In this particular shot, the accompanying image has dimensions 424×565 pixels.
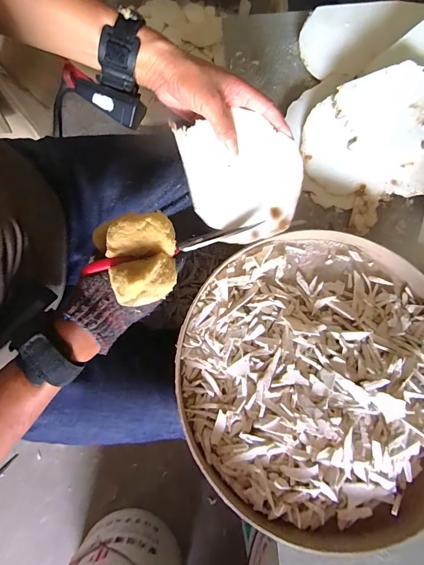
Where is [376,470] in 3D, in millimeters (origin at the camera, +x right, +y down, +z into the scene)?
(159, 176, 356)

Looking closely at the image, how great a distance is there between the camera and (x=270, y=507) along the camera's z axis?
0.374m

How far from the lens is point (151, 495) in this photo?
0.873m

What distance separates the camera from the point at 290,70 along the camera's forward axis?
1.385 ft

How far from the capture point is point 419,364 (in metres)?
0.373

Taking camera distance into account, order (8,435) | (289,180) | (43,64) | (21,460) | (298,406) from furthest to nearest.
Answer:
(21,460), (43,64), (298,406), (289,180), (8,435)

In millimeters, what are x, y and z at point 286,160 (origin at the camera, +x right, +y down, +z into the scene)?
(80, -134, 334)

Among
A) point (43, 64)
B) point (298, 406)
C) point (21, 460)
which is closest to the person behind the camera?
point (298, 406)

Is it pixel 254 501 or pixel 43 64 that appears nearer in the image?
pixel 254 501

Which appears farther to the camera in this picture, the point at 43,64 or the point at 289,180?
the point at 43,64

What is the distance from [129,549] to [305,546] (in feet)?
1.732

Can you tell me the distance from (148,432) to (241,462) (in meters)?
0.140

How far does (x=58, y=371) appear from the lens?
0.271 m

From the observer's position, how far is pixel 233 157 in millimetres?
325

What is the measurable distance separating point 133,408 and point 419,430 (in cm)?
31.3

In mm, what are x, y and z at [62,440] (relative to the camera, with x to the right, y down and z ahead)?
(-182, 184, 422)

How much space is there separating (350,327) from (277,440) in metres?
0.141

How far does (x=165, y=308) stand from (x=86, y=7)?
71.6cm

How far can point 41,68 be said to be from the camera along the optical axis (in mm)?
614

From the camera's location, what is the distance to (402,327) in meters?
0.382

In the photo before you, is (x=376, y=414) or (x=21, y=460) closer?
(x=376, y=414)

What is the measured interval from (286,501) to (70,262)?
352 millimetres

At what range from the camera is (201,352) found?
38.4 cm
